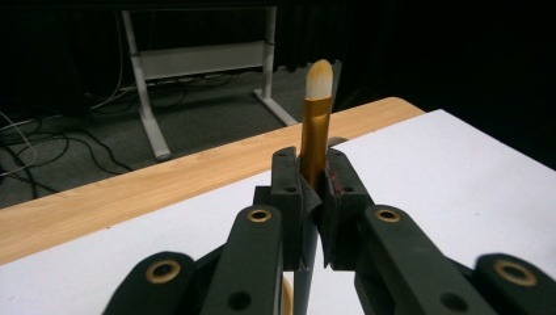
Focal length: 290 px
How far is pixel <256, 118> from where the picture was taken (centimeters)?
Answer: 174.1 cm
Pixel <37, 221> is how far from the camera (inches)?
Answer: 12.4 in
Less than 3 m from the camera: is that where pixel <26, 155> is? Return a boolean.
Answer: true
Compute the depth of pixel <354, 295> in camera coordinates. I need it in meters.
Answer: 0.263 m
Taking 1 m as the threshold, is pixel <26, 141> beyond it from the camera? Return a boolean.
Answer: true
